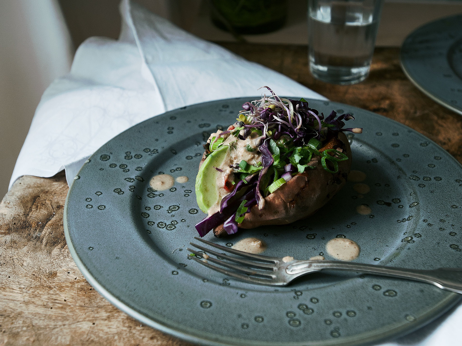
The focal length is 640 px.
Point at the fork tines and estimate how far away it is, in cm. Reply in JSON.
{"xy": [240, 265], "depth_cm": 38.6}
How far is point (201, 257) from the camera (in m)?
0.389
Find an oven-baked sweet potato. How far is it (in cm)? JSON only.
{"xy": [271, 165], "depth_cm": 41.0}
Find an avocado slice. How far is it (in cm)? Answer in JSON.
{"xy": [210, 179], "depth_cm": 41.7}
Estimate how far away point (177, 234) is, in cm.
40.9
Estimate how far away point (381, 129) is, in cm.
49.0
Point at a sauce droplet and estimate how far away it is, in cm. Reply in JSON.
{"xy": [250, 245], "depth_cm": 40.0}
